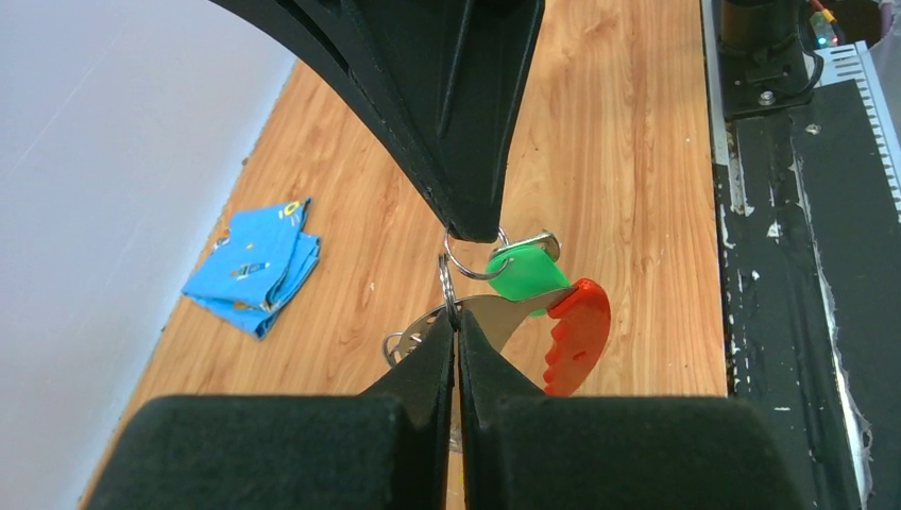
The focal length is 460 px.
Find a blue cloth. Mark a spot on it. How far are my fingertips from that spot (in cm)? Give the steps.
Where the fingertips would meet: pixel (456, 317), depth: about 14.9 cm
Blue cloth: pixel (252, 275), depth: about 60.0 cm
Forward = object depth - fingertip depth = 60.0 - 14.9 = 45.1 cm
Right of the fingertips: about -27.0 cm
Down from the fingertips: about 0.3 cm
Distance = sqrt(forward^2 + right^2 + down^2) = sqrt(45.1^2 + (-27.0)^2 + 0.3^2) = 52.6 cm
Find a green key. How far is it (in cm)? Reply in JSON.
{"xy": [530, 276], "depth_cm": 15.5}
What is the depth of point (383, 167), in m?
0.631
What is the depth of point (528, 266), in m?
0.154
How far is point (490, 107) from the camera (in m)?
0.141
